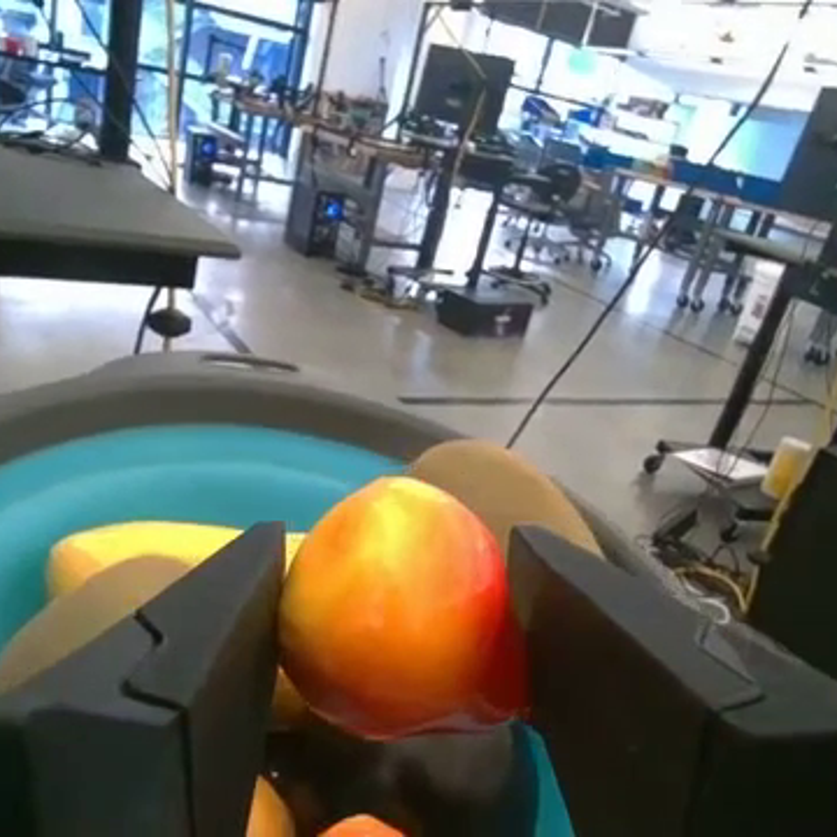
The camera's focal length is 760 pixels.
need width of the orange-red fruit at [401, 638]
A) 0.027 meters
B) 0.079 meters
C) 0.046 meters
A) 0.027 meters
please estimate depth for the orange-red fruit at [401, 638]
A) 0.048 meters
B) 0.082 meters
B) 0.082 meters
